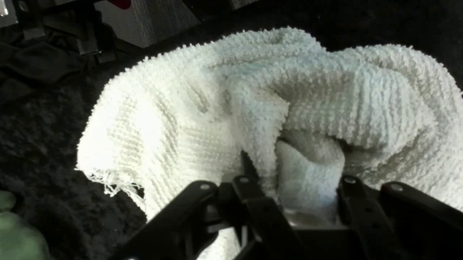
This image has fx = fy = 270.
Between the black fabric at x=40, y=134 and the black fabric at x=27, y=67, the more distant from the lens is the black fabric at x=27, y=67.
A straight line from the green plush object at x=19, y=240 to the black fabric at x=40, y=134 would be 8.2 centimetres long.
